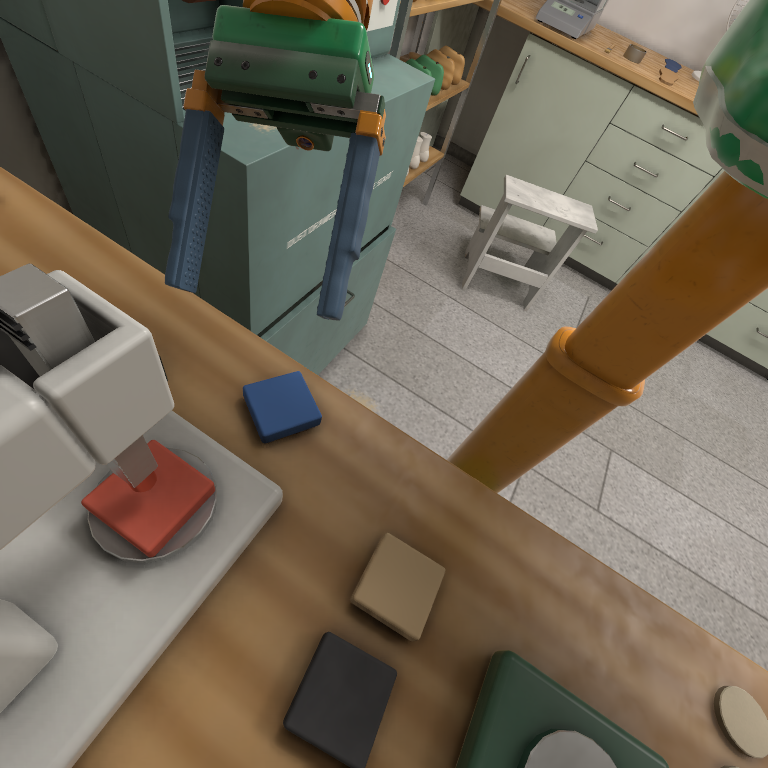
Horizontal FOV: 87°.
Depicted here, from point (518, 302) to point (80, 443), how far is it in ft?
6.898

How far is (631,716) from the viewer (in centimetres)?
33.3

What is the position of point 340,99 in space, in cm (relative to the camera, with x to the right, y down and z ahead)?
(-2.2, -14.7, 20.9)

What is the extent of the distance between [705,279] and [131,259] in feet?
2.176

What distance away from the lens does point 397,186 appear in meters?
1.164

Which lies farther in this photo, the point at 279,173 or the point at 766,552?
the point at 766,552

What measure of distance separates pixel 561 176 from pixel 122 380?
236.1 cm

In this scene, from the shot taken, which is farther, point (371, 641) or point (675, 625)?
point (675, 625)

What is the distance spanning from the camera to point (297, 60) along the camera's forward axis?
210 mm

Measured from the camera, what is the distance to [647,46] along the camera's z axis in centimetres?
200.2

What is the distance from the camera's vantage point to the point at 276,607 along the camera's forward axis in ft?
1.030

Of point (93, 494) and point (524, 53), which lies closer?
point (93, 494)

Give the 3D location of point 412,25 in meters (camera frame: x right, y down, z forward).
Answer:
(0.126, -1.585, 1.797)

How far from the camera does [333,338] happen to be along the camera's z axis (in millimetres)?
1383

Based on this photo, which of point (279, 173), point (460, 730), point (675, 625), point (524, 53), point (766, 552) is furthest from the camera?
point (524, 53)

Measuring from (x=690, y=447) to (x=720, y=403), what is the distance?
16.83 inches

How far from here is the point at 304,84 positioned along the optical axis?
0.210 metres

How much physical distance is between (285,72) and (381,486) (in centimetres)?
31.9

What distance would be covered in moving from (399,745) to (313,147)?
41.3cm

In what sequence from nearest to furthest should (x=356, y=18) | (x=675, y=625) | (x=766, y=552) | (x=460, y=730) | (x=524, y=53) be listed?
1. (x=356, y=18)
2. (x=460, y=730)
3. (x=675, y=625)
4. (x=766, y=552)
5. (x=524, y=53)

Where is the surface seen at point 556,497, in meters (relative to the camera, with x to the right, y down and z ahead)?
(0.624, 0.410, 1.470)

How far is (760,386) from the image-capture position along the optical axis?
85.38 inches

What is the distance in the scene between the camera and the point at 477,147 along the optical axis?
2.680 metres
